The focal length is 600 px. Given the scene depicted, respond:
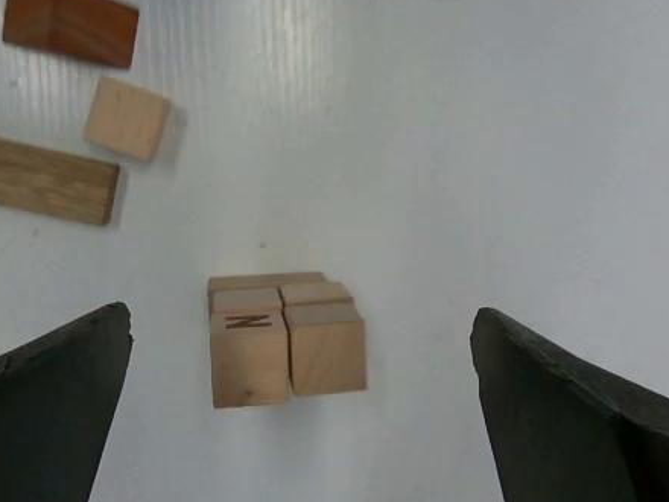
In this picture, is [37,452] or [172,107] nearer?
[37,452]

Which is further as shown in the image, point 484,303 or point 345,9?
point 484,303

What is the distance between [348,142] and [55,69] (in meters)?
0.147

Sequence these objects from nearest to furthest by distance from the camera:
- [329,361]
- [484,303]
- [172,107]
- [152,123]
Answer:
[329,361], [152,123], [172,107], [484,303]

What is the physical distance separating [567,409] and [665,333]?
0.322 m

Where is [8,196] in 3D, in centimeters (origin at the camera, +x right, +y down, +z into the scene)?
(-15.2, -2.5, 27.2)

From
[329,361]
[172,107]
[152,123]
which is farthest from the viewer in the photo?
[172,107]

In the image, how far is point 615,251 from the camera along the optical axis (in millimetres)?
350

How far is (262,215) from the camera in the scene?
0.309 meters

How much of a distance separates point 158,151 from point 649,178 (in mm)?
274

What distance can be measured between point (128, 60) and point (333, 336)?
0.166 meters

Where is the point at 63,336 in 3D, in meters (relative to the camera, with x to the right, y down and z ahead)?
(-0.054, 0.017, 0.117)

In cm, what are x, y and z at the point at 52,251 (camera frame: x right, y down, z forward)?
(-14.1, 0.0, 29.4)

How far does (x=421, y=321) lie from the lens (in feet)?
1.102

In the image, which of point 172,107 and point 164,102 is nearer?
point 164,102

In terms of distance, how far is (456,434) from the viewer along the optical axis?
35.3 centimetres

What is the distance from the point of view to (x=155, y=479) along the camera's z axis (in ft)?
1.067

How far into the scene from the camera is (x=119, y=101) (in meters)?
0.259

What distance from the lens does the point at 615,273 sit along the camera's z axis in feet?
1.155

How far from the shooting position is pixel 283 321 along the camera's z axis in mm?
245

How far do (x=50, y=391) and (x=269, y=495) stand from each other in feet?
0.849

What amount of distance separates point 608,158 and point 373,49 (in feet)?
0.487

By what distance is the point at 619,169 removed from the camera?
13.41 inches
